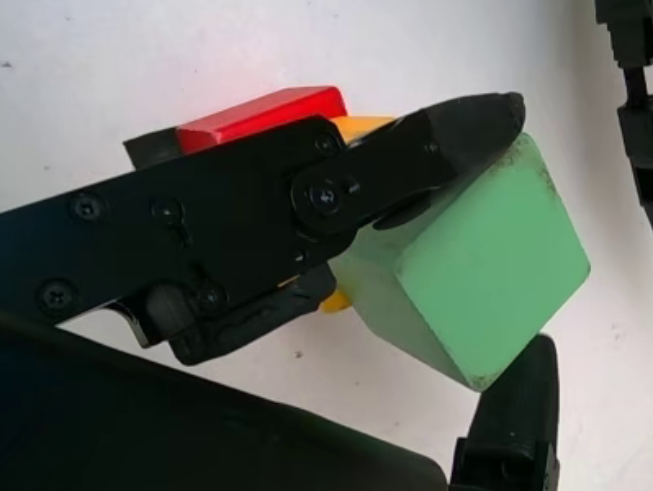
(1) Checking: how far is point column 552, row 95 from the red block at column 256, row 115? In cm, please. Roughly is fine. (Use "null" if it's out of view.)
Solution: 19 centimeters
